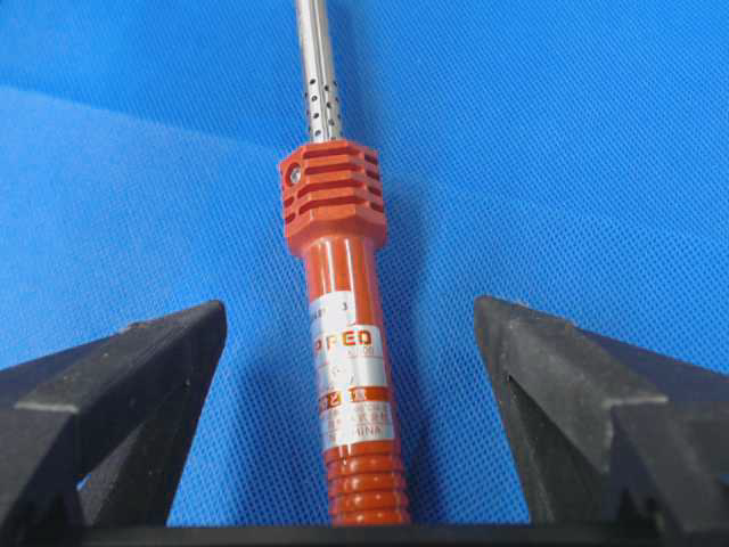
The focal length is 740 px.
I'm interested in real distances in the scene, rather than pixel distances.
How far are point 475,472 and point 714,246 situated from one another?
0.08 metres

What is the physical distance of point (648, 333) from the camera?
0.17 metres

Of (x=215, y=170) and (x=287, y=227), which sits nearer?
(x=287, y=227)

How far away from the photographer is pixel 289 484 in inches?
6.34

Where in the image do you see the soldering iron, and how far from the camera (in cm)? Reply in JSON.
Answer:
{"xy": [342, 320], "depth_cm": 14.7}

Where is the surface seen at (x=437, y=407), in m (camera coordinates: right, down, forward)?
(0.018, 0.028, 0.166)

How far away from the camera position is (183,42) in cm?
22.1

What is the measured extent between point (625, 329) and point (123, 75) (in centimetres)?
15.6

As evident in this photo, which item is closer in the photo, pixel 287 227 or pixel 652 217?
pixel 287 227

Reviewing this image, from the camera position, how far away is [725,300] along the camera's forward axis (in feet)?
0.57

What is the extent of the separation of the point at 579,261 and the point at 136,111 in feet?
0.42

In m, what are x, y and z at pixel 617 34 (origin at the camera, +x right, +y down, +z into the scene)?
(0.073, -0.071, 0.210)

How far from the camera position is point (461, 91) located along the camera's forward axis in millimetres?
205

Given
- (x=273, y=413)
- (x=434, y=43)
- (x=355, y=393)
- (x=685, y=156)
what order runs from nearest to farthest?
(x=355, y=393) → (x=273, y=413) → (x=685, y=156) → (x=434, y=43)

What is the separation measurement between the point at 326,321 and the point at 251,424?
3.6cm

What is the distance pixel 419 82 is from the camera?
0.21 metres

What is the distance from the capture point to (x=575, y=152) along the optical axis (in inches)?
7.64

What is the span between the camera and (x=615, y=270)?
179mm
